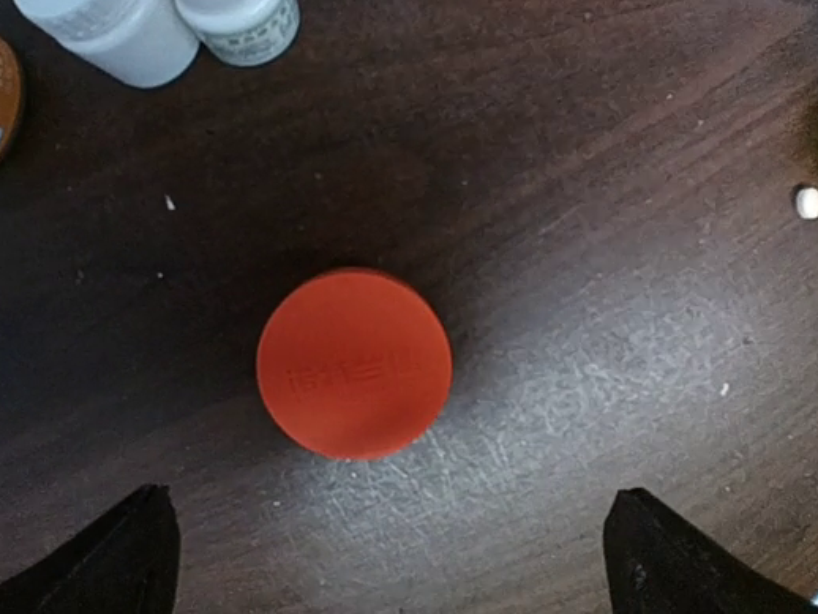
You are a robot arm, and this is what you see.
Query: What distance lies between the orange cap and the tips of the gripper? Answer in centimeters. Use a full sentence.
Result: Right now, the orange cap is 5.1 cm from the gripper tips.
Query: sideways and vertical correction to aim the gripper at the small round white pill? Answer in centimeters. Use a full sentence.
Result: To aim the arm at the small round white pill, jog it 15.3 cm to the right and 4.0 cm up.
Query: Camera distance of the small round white pill? Answer in centimeters. Use a full sentence.
Result: Judging by eye, the small round white pill is 15.4 cm from the camera.
